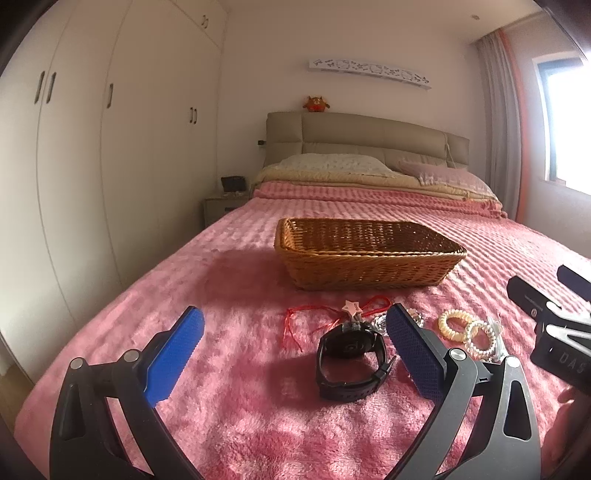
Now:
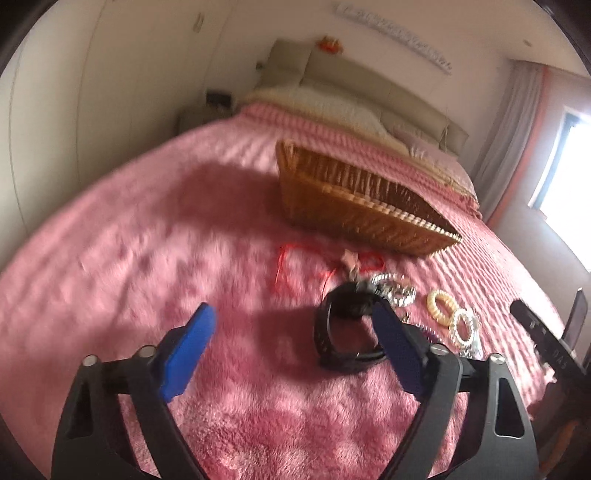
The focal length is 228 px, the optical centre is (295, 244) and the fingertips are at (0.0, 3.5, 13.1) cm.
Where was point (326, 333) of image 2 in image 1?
[319, 370]
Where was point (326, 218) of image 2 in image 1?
[325, 278]
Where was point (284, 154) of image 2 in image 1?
[281, 233]
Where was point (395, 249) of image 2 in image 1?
[402, 285]
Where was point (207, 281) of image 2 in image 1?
[229, 344]
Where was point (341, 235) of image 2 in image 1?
[347, 287]
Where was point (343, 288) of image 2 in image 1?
[332, 332]
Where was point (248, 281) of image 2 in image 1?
[261, 341]
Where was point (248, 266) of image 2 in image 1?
[261, 329]
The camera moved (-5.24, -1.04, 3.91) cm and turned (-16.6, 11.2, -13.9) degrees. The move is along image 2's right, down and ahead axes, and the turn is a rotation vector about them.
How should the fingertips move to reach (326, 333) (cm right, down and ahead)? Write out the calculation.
Same point in image 1: (319, 370)
Lens distortion: large, but it has little effect on this depth
Without the rotation = (319, 370) rotated by (16.6, -11.2, 13.9) degrees = (254, 292)
Disparity in x = 254 - 326 = -72 px
Pixels from centre = 254 - 295 = -41 px
Depth = (focal length * move right - pixels from centre * move ahead) / disparity = (228 * (-5.24) - (-41) * 3.91) / (-72) = (-1194.72 - (-160.31)) / (-72) = -1034.41 / (-72) = 14.4 cm
Right of the camera: about 2.0 cm
Down from the camera: about 6.0 cm
From the fingertips = (right, down, depth) - fingertips = (2.0, 6.0, 14.4) - (0.0, 3.5, 13.1) = (2.0, 2.5, 1.3) cm
Between the fingers? no
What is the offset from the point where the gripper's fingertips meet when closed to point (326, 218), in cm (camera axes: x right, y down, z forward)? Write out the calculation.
Same point in image 1: (325, 278)
Lens distortion: small
Without the rotation = (325, 278) rotated by (16.6, -11.2, 13.9) degrees = (279, 213)
Disparity in x = 279 - 326 = -47 px
Pixels from centre = 279 - 295 = -16 px
Depth = (focal length * move right - pixels from centre * move ahead) / disparity = (228 * (-5.24) - (-16) * 3.91) / (-47) = (-1194.72 - (-62.56)) / (-47) = -1132.16 / (-47) = 24.1 cm
Right of the camera = (x - centre x) * depth / focal length = (326 - 295) * 24.1 / 228 = 3.3 cm
Down from the camera = (y - centre y) * depth / focal length = (218 - 244) * 24.1 / 228 = -2.7 cm
From the fingertips = (right, down, depth) - fingertips = (3.3, -2.7, 24.1) - (0.0, 3.5, 13.1) = (3.3, -6.2, 11.0) cm
Between the fingers? no
